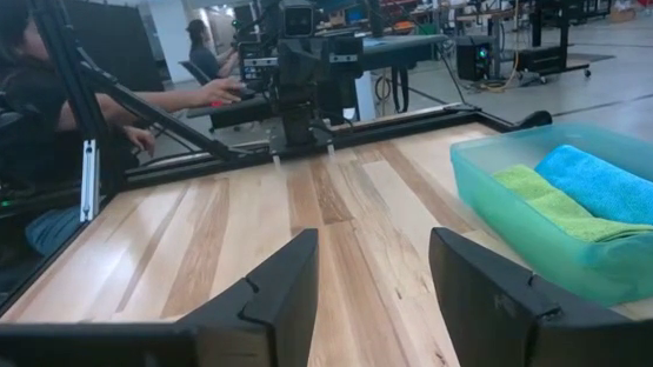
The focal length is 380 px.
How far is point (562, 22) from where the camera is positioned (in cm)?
417.9

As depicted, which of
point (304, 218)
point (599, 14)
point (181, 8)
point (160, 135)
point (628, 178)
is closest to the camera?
point (628, 178)

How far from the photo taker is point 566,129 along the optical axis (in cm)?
49.7

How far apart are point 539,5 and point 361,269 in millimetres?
4896

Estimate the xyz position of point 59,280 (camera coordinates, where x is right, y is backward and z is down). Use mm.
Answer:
(-316, -461, 115)

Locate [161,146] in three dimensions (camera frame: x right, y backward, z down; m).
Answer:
(-0.356, -0.837, -0.080)

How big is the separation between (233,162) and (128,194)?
0.633 ft

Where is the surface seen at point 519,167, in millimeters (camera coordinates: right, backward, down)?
(227, -443, -19)

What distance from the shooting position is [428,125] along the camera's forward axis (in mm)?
773

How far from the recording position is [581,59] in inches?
179.84

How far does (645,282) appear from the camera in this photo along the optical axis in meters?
0.29

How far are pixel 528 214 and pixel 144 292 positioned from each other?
393mm

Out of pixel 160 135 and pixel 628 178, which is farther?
pixel 160 135

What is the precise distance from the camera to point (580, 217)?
1.179 feet

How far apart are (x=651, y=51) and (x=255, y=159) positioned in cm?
599.5

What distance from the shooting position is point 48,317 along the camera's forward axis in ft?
1.31

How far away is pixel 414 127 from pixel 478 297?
28.37 inches

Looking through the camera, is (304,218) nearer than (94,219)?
Yes

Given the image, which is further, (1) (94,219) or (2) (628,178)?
(1) (94,219)

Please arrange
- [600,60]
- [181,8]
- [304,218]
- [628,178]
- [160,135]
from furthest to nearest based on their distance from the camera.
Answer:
[600,60]
[181,8]
[160,135]
[304,218]
[628,178]

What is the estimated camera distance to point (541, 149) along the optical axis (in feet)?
1.64

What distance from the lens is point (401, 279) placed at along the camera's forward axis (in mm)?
363

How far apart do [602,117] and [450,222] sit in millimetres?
3301
